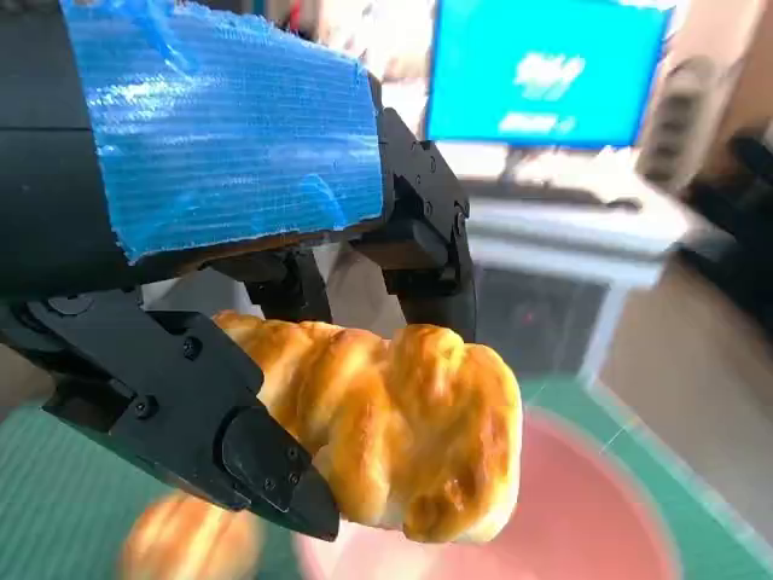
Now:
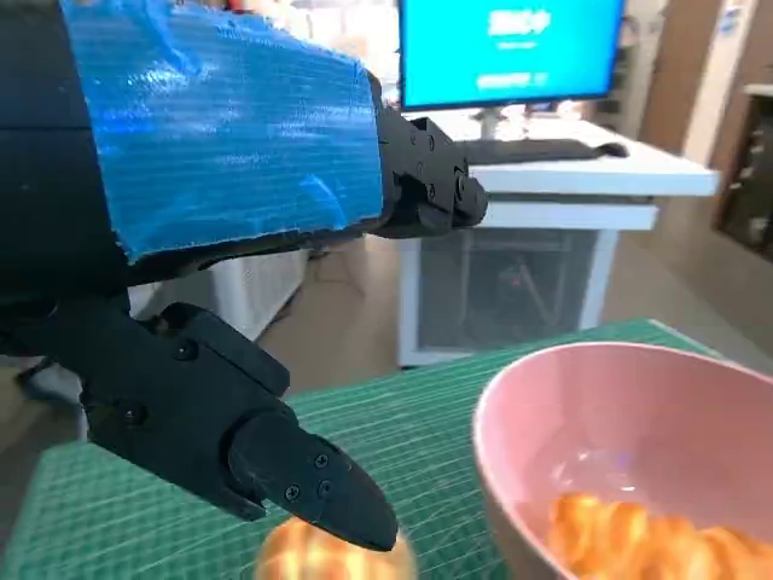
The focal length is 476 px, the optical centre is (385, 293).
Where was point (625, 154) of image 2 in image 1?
[640, 209]
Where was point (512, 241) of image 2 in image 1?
[522, 278]
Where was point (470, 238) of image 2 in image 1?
[482, 272]
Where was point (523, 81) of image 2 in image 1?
[548, 125]
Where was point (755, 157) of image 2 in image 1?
out of view
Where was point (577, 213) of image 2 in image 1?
[580, 261]
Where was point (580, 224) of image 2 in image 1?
[582, 272]
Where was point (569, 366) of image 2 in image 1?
hidden
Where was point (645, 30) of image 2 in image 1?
[719, 75]
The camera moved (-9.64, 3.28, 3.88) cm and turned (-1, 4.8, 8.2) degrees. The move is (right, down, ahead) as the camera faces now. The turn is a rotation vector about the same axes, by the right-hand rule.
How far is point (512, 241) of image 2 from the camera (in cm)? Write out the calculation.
Same point in image 1: (522, 278)
Lens distortion: small
With the camera's turn undone = (522, 278) rotated by (1, -4.8, -8.2) degrees = (476, 254)
Parallax in x = 476 - 512 = -36 px
Pixels from centre = 476 - 385 = 91 px
Depth = (focal length * move right - pixels from centre * move ahead) / parallax = (476 * (-9.64) - 91 * 3.88) / (-36) = (-4588.64 - 353.08) / (-36) = -4941.72 / (-36) = 137.3 cm
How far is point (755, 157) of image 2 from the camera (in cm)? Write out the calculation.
Same point in image 1: out of view, so can't triangulate
Depth: about 252.5 cm
